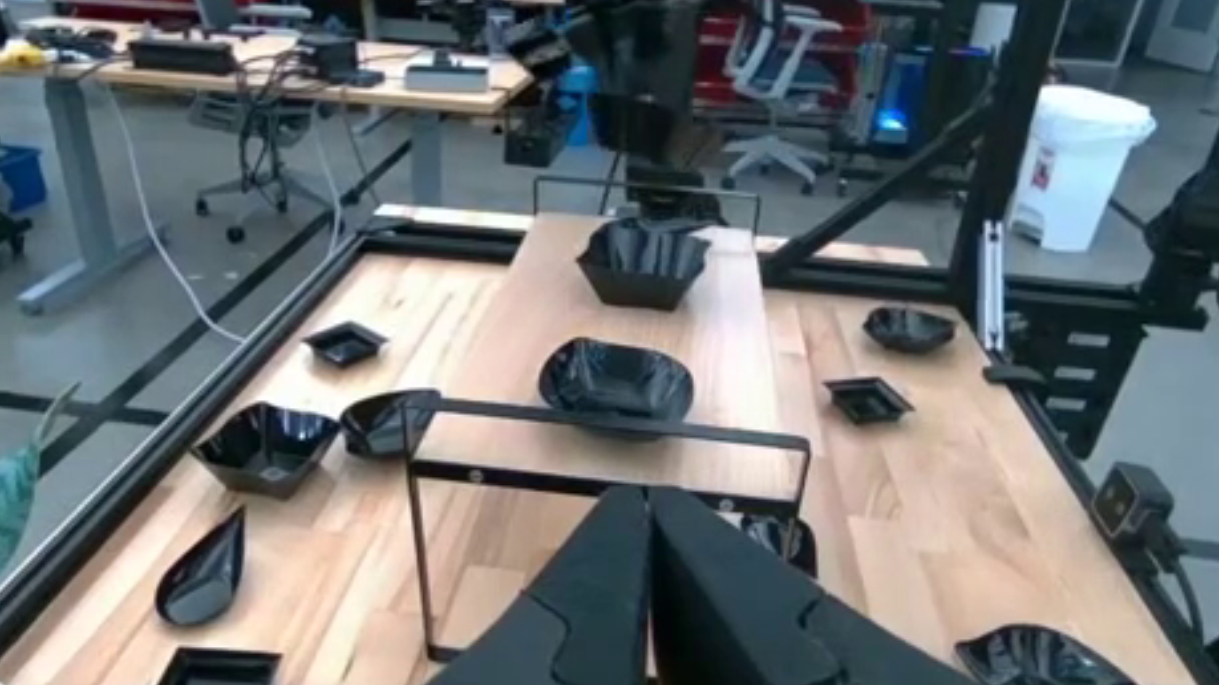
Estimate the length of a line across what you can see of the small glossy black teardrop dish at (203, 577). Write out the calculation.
True span ≈ 6.6 cm
Opposite edges: (166, 620), (243, 543)
Span in the image = √((243 - 166)² + (620 - 543)²) = 109 px
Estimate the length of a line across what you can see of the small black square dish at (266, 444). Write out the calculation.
True span ≈ 8.4 cm
Opposite edges: (227, 487), (302, 412)
Span in the image = √((302 - 227)² + (487 - 412)²) = 106 px
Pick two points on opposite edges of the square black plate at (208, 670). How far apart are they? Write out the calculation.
True span ≈ 6.1 cm
Opposite edges: (165, 671), (274, 671)
Span in the image = 274 - 165 = 109 px
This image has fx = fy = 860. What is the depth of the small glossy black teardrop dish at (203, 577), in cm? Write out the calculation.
Distance = focal length × true span / span in the image = 860 × 6.6 / 109 = 52.1 cm
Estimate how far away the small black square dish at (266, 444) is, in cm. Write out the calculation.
Distance = focal length × true span / span in the image = 860 × 8.4 / 106 = 68.2 cm
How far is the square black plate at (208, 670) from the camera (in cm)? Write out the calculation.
Distance = focal length × true span / span in the image = 860 × 6.1 / 109 = 48.1 cm
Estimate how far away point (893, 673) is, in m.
0.062
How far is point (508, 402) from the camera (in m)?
0.499
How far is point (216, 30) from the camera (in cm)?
282.1
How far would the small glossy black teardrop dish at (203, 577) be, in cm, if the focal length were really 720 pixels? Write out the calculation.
Distance = focal length × true span / span in the image = 720 × 6.6 / 109 = 43.6 cm
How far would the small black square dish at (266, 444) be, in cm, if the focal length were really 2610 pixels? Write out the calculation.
Distance = focal length × true span / span in the image = 2610 × 8.4 / 106 = 206.8 cm
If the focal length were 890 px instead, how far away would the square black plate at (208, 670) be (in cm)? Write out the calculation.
Distance = focal length × true span / span in the image = 890 × 6.1 / 109 = 49.8 cm
